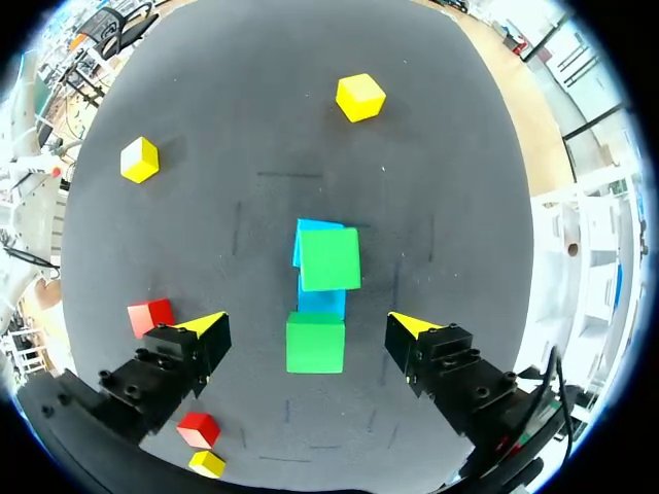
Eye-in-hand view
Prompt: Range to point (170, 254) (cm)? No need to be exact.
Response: 16 centimetres

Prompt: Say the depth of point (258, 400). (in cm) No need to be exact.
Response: 15 centimetres

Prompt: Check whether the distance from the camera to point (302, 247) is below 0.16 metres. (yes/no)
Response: Yes

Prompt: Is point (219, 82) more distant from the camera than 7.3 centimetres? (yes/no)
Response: Yes

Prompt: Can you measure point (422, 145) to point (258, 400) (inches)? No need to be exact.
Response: 11 inches

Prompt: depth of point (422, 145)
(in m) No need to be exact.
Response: 0.17 metres

